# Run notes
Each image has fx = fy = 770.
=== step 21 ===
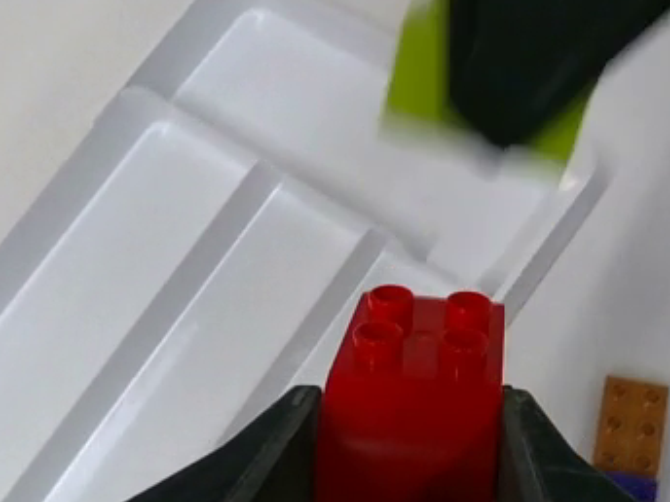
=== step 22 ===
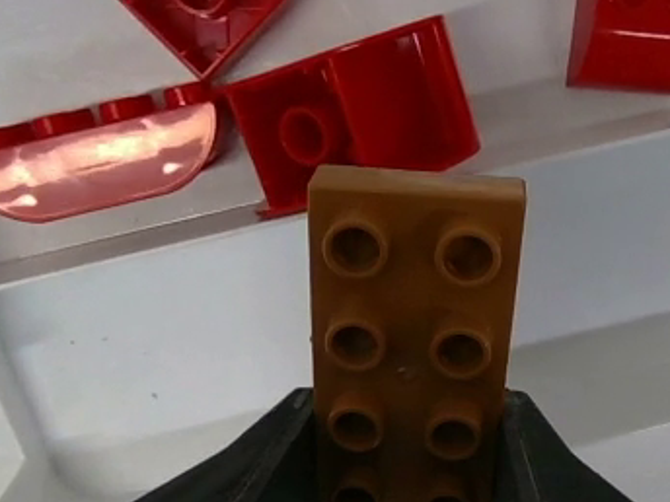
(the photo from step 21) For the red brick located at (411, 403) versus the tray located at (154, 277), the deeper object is the tray.
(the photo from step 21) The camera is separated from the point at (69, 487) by forty-three centimetres.
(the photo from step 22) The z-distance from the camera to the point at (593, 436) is twenty-four centimetres.
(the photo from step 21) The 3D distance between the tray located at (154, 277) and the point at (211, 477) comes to thirty-eight centimetres.
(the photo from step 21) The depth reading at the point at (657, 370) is thirty-seven centimetres.
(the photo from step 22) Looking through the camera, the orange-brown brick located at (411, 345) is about twelve centimetres away.
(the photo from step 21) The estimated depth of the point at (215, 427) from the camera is forty-two centimetres.
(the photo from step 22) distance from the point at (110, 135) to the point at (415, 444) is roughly eleven centimetres
